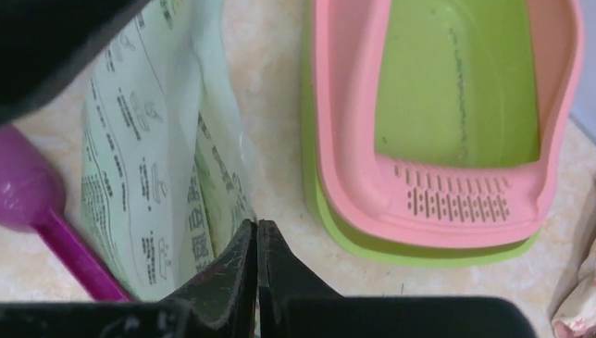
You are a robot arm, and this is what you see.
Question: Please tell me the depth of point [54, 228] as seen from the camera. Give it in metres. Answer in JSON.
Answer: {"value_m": 0.317}

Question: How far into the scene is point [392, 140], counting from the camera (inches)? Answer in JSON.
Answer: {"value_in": 18.9}

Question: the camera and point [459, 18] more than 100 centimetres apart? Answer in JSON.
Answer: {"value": false}

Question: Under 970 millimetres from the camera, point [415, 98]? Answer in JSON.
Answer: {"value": true}

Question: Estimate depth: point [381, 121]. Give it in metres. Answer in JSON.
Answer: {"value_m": 0.477}

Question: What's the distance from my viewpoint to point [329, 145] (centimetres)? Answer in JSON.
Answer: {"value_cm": 34.2}

